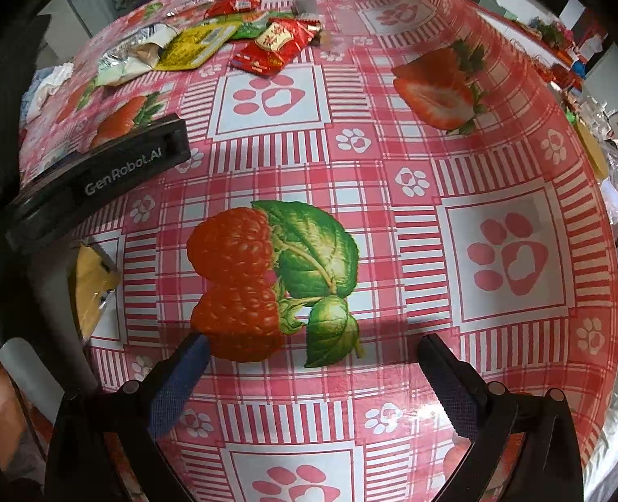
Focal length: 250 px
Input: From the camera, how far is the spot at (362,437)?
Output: The camera is 13 centimeters from the spot at (362,437).
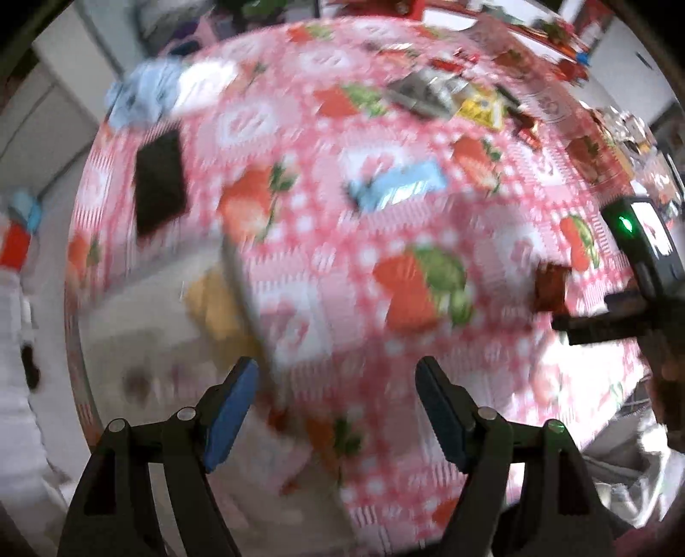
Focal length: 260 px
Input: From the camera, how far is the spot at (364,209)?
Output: The camera is 22 centimeters from the spot at (364,209).
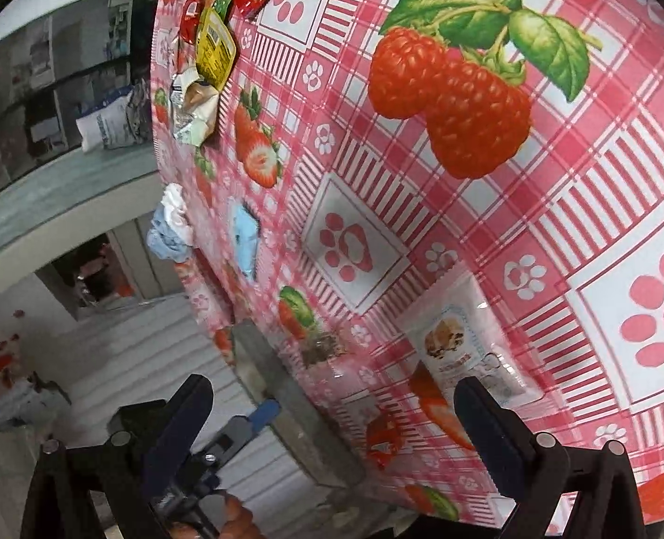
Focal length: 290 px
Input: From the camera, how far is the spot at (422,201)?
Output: The camera is 12 centimeters from the spot at (422,201).
